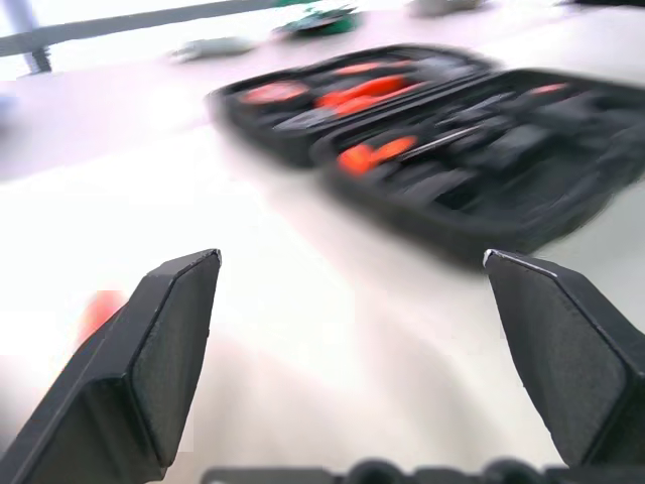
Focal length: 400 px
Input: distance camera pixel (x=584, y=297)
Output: 0.070 metres.
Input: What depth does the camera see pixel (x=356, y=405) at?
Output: 0.125 metres.
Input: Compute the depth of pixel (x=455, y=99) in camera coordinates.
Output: 0.304 metres.
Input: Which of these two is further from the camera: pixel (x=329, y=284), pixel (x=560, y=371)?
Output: Pixel (x=329, y=284).
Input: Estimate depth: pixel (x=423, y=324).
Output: 0.150 metres.
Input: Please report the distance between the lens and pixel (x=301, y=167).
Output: 0.259 metres.
